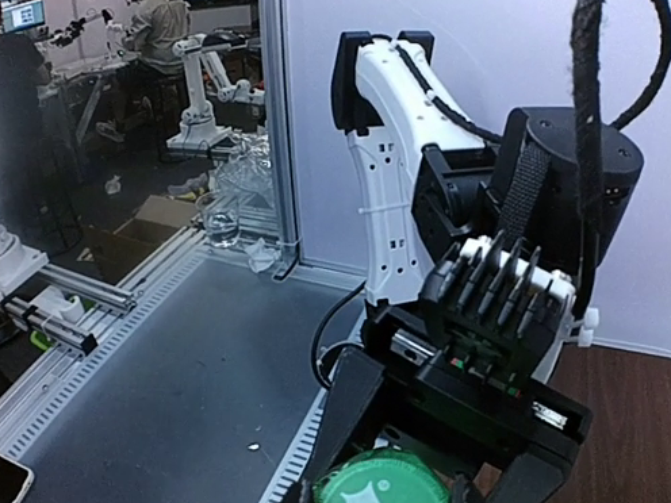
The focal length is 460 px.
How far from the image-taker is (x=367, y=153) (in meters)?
0.471

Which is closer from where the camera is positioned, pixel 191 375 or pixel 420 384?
pixel 420 384

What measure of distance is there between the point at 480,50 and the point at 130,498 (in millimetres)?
698

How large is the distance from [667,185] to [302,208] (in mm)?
572

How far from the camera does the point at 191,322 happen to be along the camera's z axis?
2.328ft

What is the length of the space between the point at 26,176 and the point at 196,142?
2150 millimetres

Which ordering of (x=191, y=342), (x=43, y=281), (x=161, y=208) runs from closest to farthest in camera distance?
(x=191, y=342) < (x=43, y=281) < (x=161, y=208)

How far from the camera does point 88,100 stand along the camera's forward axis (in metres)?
3.001

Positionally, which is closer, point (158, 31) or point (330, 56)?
point (330, 56)

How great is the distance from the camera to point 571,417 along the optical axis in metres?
0.153

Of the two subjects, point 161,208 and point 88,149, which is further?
point 88,149

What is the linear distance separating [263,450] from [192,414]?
11.3cm

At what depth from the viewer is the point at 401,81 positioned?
0.350 meters

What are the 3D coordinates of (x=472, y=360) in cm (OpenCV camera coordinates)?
(4.6, 3.7, 14.8)

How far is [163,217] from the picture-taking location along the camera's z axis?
164.9 cm

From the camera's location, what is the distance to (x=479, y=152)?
29.1cm

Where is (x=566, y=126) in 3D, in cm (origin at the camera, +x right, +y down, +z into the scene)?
(10.4, -5.8, 18.6)

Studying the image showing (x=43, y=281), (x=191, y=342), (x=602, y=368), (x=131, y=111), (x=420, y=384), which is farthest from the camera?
(x=131, y=111)

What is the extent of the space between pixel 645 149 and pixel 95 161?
374.2 centimetres

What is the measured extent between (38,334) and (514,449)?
827 mm

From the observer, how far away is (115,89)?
129.38 inches

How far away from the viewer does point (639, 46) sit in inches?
17.29

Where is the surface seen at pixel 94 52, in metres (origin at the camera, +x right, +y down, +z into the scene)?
(-1.942, -1.575, 3.086)
